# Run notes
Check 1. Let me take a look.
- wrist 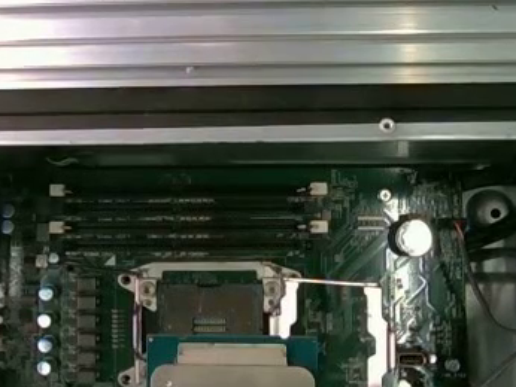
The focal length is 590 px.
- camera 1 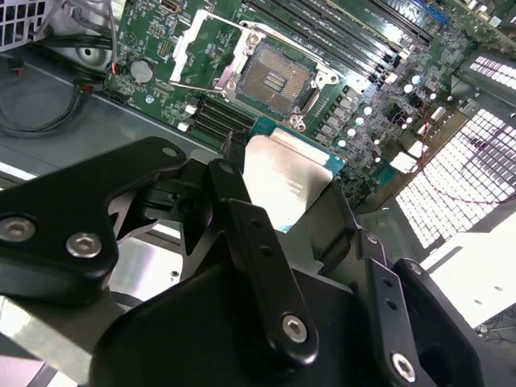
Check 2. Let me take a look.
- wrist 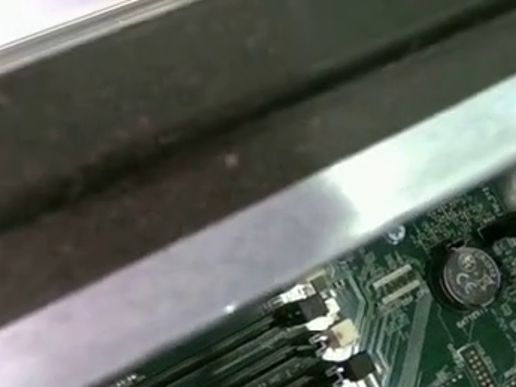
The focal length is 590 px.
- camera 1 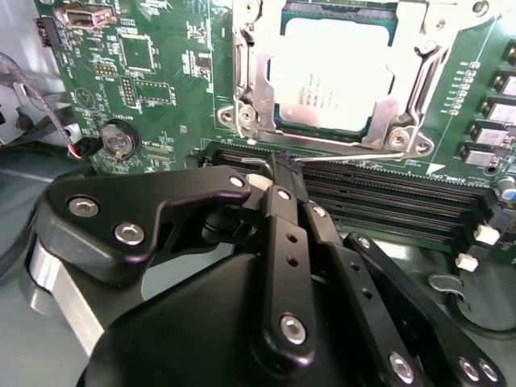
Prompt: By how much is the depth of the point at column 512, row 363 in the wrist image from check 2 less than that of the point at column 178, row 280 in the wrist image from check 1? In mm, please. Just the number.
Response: 126

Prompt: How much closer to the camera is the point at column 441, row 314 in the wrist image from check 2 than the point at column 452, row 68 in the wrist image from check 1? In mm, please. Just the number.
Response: 170

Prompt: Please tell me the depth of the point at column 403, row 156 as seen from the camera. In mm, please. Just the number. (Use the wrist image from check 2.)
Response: 40

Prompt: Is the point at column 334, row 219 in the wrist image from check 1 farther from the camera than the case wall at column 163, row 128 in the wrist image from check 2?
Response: yes

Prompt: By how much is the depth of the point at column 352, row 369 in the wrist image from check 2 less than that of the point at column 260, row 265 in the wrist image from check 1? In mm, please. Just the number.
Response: 162

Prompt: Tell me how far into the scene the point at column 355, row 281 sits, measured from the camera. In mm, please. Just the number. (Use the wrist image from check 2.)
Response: 197

